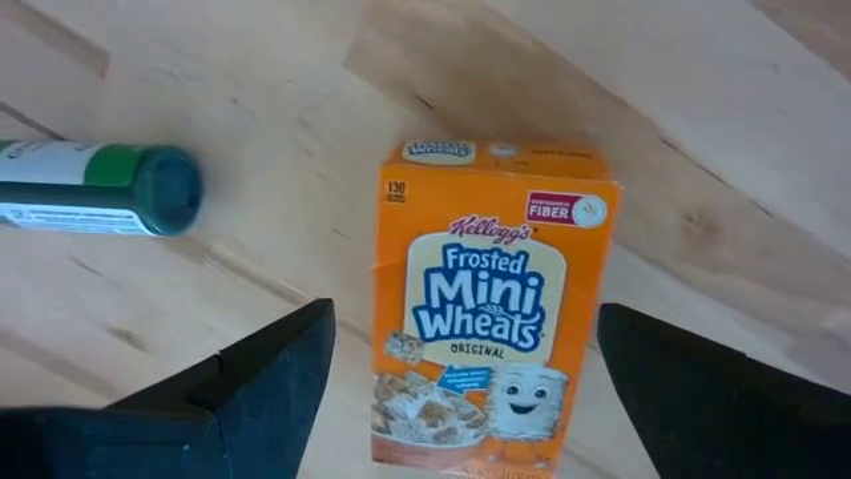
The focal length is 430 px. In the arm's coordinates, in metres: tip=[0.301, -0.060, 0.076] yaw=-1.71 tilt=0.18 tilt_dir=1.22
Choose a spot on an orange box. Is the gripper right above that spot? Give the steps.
Orange box: pixel (497, 210)
Spot straight below the gripper: (477, 276)
Gap right in the image ≈ 0.005 m
Gap up in the image ≈ 0.022 m
Image right, in the arm's axes = (cos(yaw), sin(yaw)) = (cos(-1.71), sin(-1.71)) = (-0.139, -0.990)
Image up, in the arm's axes = (-sin(yaw), cos(yaw)) = (0.990, -0.139)
Move = gap right × image right + gap up × image up = 0.005 × (-0.139, -0.990) + 0.022 × (0.990, -0.139) = (0.021, -0.008) m
Target = tip + move = (0.301, -0.060) + (0.021, -0.008) = (0.322, -0.068) m
Distance to move = √(0.021² + (-0.008)²) = 0.022 m
Lined up (within 0.02 m)? 0.022 ≥ 0.02, so no
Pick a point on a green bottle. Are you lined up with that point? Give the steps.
Green bottle: pixel (77, 186)
Spot straight below the gripper: (477, 276)
Gap right in the image ≈ -0.140 m
Gap up in the image ≈ 0.026 m
Image right, in the arm's axes = (cos(yaw), sin(yaw)) = (cos(-1.71), sin(-1.71)) = (-0.139, -0.990)
Image up, in the arm's axes = (-sin(yaw), cos(yaw)) = (0.990, -0.139)
Move = gap right × image right + gap up × image up = -0.140 × (-0.139, -0.990) + 0.026 × (0.990, -0.139) = (0.045, 0.135) m
Target = tip + move = (0.301, -0.060) + (0.045, 0.135) = (0.346, 0.075) m
Distance to move = √(0.045² + 0.135²) = 0.142 m
Lined up (within 0.02 m)? 0.142 ≥ 0.02, so no
